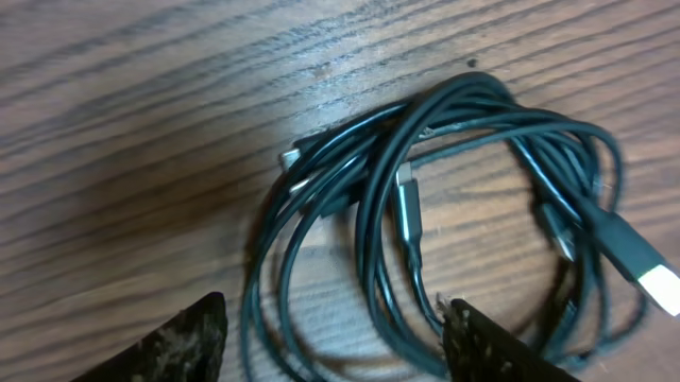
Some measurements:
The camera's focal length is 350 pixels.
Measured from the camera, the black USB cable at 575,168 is 14.5 cm away.
